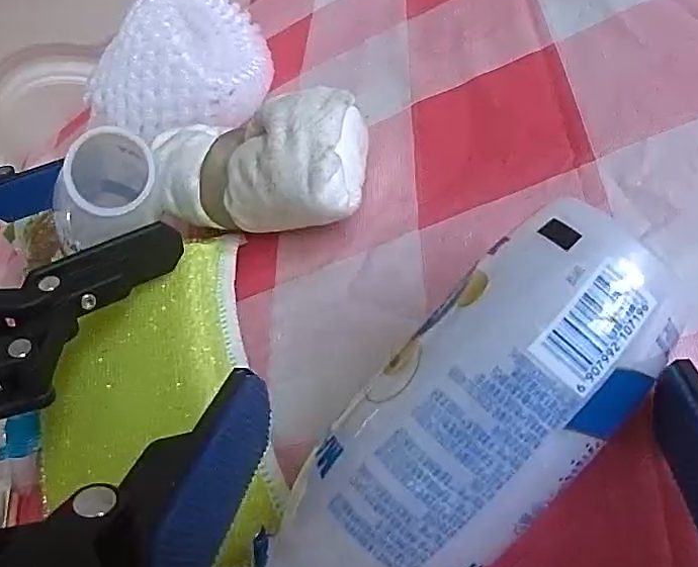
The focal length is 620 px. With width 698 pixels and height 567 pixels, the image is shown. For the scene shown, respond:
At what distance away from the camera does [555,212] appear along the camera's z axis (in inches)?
4.20

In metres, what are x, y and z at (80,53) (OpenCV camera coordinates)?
(-0.211, -0.166, 0.418)

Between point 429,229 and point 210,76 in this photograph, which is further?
point 210,76

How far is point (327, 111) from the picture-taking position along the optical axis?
180mm

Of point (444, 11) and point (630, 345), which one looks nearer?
point (630, 345)

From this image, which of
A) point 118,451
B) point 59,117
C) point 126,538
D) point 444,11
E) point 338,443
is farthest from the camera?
point 59,117

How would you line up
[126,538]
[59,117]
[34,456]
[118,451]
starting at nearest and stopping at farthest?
[126,538] → [118,451] → [34,456] → [59,117]

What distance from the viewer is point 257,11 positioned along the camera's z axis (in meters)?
0.342

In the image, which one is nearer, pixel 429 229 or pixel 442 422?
pixel 442 422

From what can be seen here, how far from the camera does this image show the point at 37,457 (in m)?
0.249

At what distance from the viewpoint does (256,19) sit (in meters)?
0.337

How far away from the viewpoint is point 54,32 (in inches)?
15.82

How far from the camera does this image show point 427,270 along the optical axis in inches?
6.63

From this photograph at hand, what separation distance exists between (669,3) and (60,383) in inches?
9.39

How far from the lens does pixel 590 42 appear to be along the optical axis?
172 millimetres

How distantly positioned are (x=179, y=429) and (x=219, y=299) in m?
0.049

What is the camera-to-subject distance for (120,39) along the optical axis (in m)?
0.240

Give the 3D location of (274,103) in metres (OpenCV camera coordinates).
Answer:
(-0.025, -0.056, 0.190)

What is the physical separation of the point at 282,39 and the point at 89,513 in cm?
27.2

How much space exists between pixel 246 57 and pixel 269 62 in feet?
0.059

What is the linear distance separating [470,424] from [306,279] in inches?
4.27

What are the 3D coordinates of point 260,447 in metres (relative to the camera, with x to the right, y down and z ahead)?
(-0.018, 0.032, 0.119)

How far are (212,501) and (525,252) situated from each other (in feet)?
0.222
